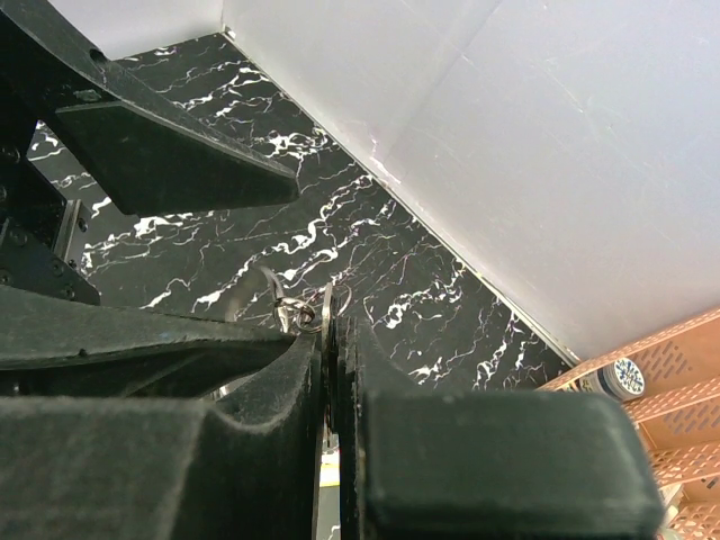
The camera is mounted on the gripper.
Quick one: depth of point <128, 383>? about 0.126 m
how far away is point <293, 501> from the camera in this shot about 0.064 m
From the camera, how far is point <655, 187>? about 0.556 m
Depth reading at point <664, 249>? about 0.588 m
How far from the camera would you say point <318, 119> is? about 0.769 m
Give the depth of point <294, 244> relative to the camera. about 0.623 m
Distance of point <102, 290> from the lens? about 0.491 m
